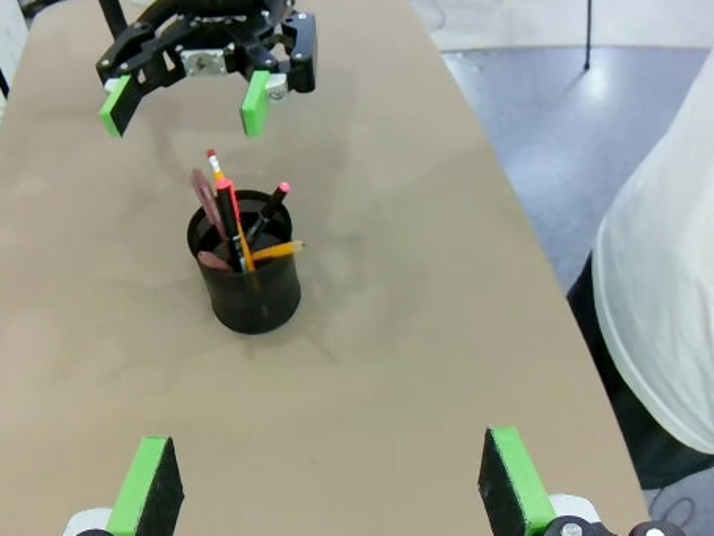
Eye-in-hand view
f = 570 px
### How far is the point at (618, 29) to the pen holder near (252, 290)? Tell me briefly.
The distance is about 278.7 cm.

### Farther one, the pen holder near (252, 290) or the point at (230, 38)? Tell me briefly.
the pen holder near (252, 290)

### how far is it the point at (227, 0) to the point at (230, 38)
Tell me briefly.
Straight line: 3.1 cm.

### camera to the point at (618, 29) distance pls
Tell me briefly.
251.0 cm.

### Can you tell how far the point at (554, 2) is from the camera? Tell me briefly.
About 260.7 cm from the camera.

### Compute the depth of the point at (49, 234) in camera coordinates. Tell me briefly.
Its depth is about 55.4 cm.

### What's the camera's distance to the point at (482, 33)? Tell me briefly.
239.5 cm or so.

